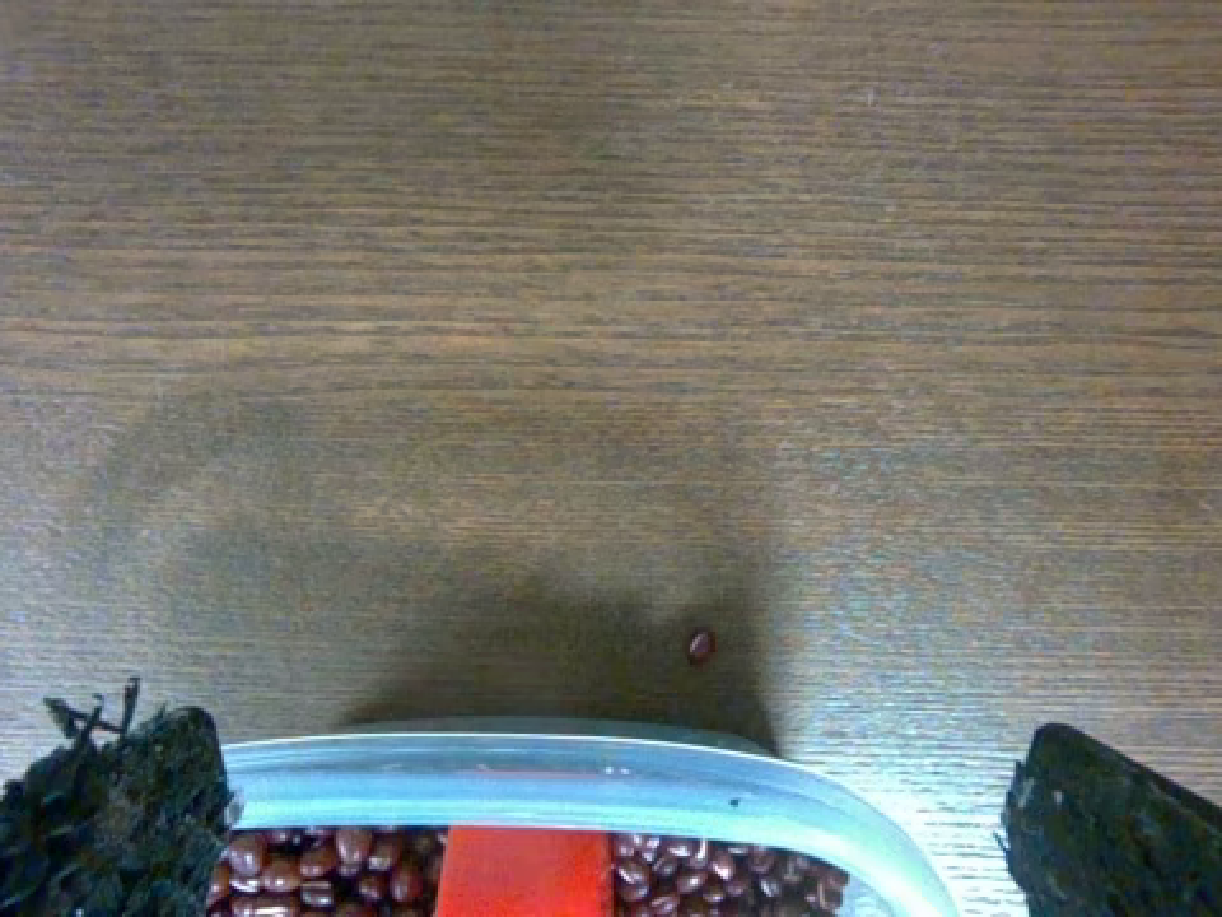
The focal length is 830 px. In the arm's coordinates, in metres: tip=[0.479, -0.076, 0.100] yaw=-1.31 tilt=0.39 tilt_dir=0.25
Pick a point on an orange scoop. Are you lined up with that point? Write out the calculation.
Orange scoop: pixel (520, 869)
Spot straight below the gripper: (629, 583)
Gap right in the picture ≈ -0.020 m
Gap up in the picture ≈ -0.042 m
Picture right, in the arm's axes = (cos(yaw), sin(yaw)) = (cos(-1.31), sin(-1.31)) = (0.258, -0.966)
Picture up, in the arm's axes = (-sin(yaw), cos(yaw)) = (0.966, 0.258)
Move = gap right · picture right + gap up · picture up = -0.020 · (0.258, -0.966) + (-0.042) · (0.966, 0.258) = (-0.046, 0.008) m
Goal = tip + move = (0.479, -0.076) + (-0.046, 0.008) = (0.433, -0.068) m
Distance to move = √((-0.046)² + 0.008²) = 0.047 m
Lined up (within 0.02 m)? 0.047 ≥ 0.02, so no
